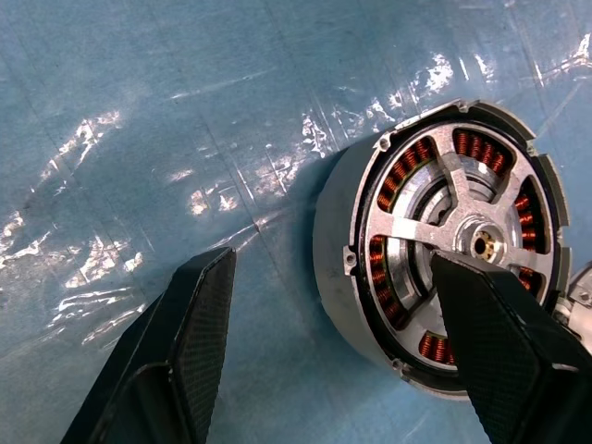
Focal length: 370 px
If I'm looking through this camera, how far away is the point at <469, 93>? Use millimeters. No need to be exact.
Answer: 164mm
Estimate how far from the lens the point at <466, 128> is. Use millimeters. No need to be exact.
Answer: 118mm
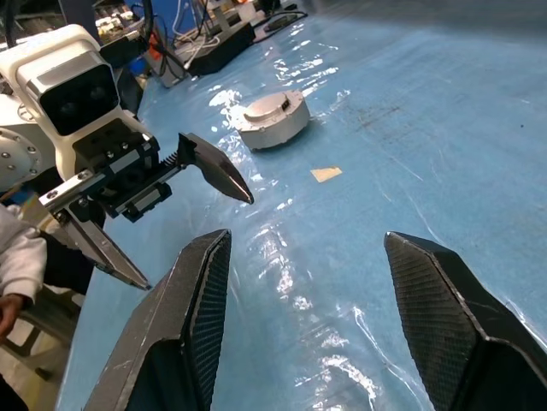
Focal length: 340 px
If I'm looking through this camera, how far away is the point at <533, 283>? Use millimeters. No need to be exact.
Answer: 170mm
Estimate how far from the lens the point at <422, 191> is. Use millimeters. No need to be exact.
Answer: 248mm
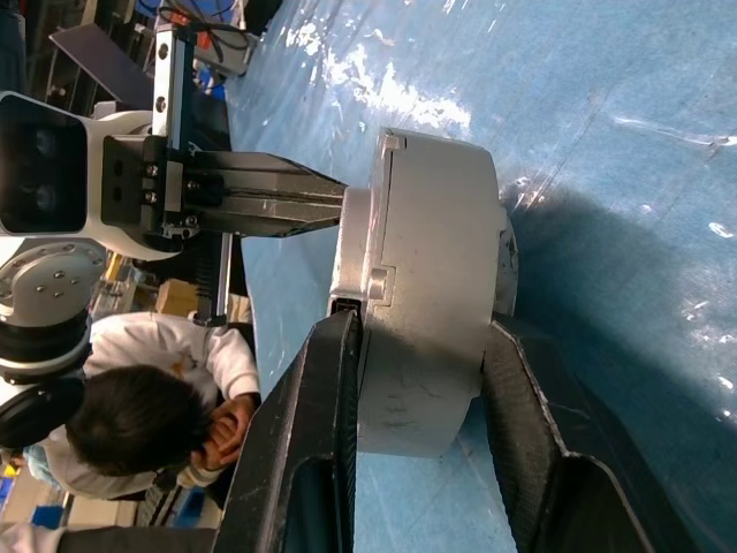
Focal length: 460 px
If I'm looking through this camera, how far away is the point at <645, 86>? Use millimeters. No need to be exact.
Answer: 115mm
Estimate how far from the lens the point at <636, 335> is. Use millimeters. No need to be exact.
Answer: 98mm
